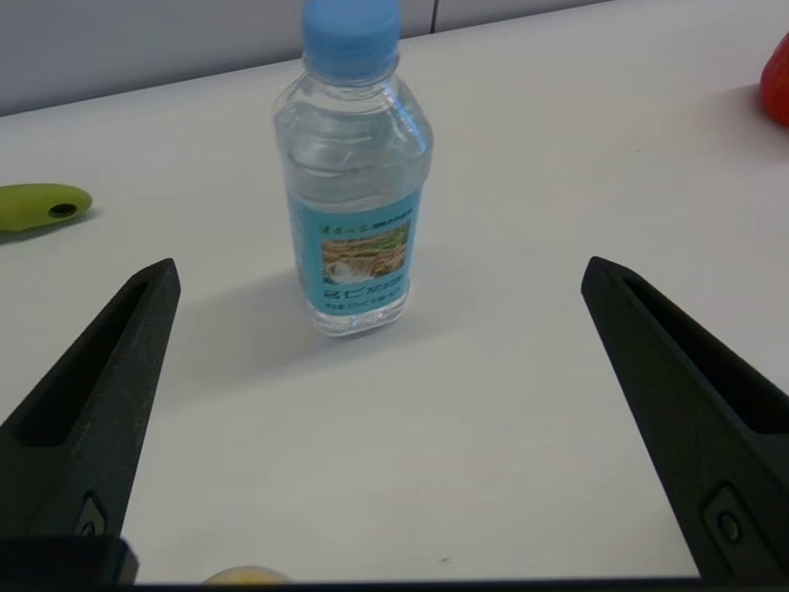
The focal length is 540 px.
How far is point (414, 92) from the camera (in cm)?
42.3
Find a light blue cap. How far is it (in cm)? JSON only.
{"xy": [349, 18], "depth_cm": 16.9}
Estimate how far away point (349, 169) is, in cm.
19.9
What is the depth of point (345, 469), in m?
0.265
